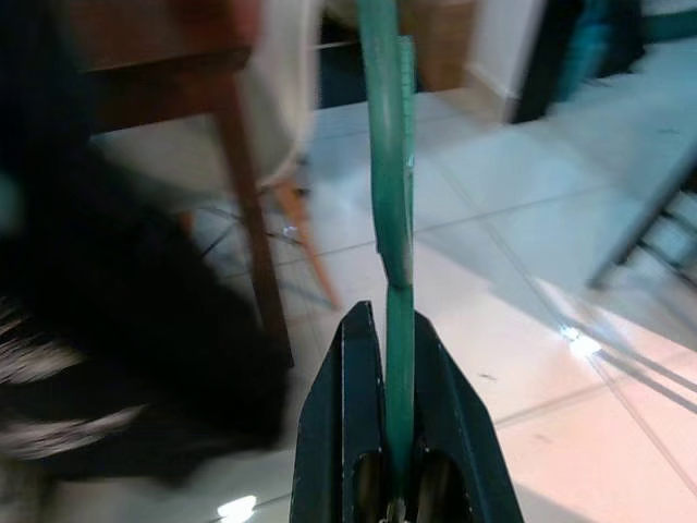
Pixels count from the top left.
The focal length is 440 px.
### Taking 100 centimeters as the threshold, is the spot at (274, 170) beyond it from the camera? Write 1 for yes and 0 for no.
0

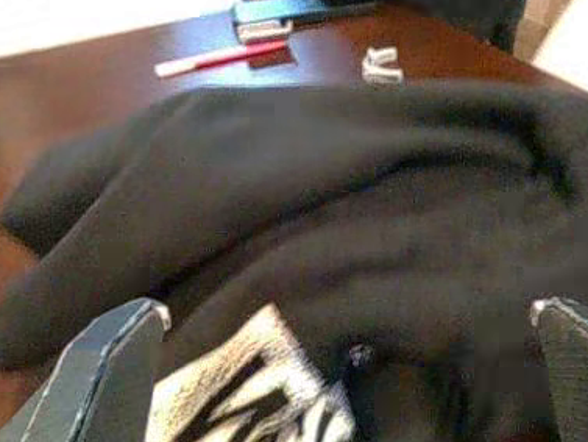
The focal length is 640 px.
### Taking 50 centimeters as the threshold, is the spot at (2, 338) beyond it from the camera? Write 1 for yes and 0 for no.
0

